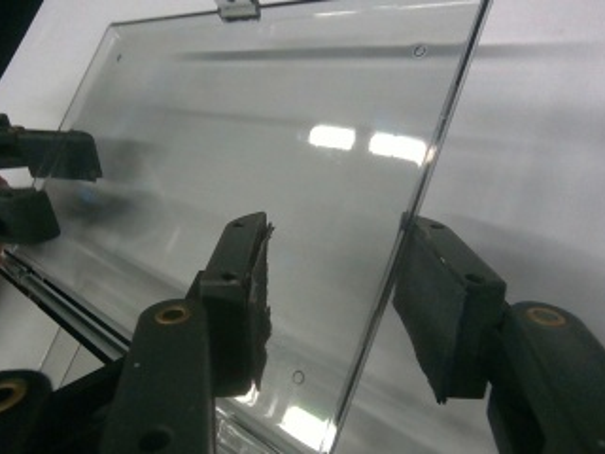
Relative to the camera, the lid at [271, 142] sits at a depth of 185 mm.
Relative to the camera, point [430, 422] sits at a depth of 116 mm.
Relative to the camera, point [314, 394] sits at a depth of 122 mm.
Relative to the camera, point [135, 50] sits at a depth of 278 mm.
